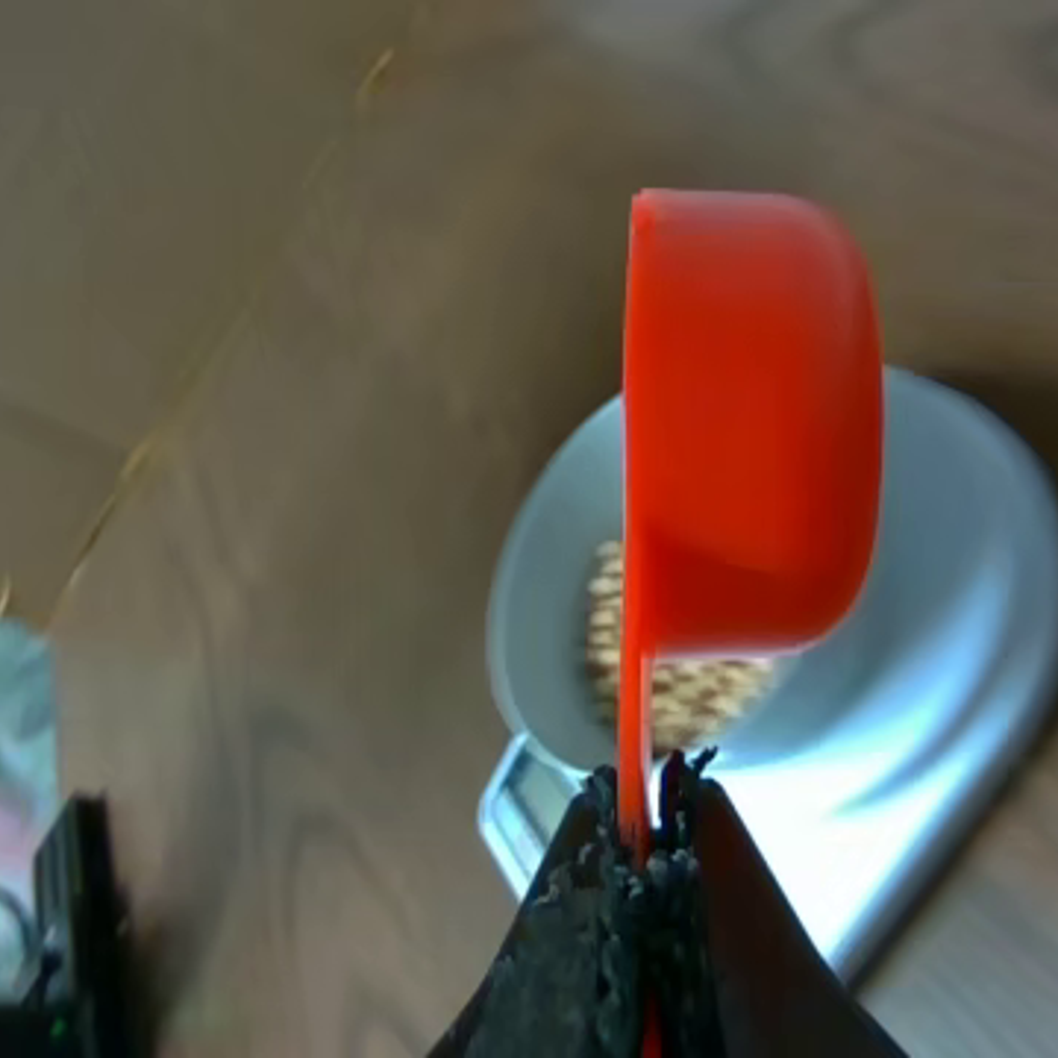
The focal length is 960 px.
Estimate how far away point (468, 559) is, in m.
0.475
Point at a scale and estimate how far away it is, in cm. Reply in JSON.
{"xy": [877, 747], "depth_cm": 24.3}
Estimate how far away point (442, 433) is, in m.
0.545
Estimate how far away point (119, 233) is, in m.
0.859
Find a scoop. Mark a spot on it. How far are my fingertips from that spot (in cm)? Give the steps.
Where the fingertips would meet: at (620, 874), depth ≈ 9.5 cm
Scoop: at (753, 333), depth ≈ 10.5 cm
Ahead = object depth − fingertip depth = 10.5 − 9.5 = 1.0 cm
Right of the fingertips ≈ 1.5 cm
Down from the fingertips ≈ -5.6 cm
Straight-line distance = √(ahead² + right² + down²) = √(1.0² + 1.5² + (-5.6)²) = 5.9 cm
